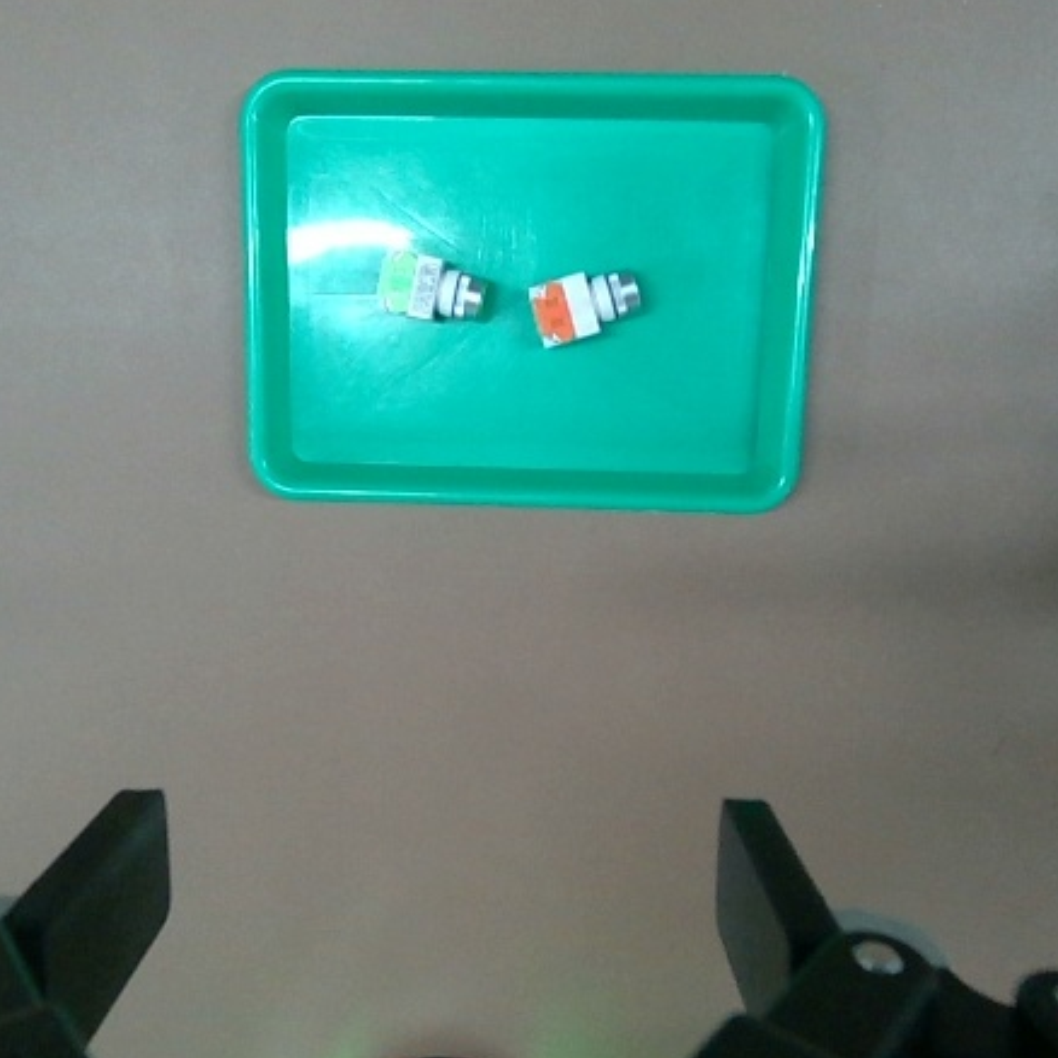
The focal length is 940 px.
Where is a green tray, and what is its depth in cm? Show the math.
Pixel: (520, 177)
Edges: (250, 287), (810, 294)
Size in the image = sqrt((810 - 250)^2 + (294 - 287)^2) = 560 px
Physical size ≈ 33.6 cm
Depth = focal length * physical size / size in the image = 940 * 33.6 / 560 = 56.4 cm
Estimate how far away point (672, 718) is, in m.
0.629
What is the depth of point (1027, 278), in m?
0.566
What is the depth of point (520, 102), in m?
0.550
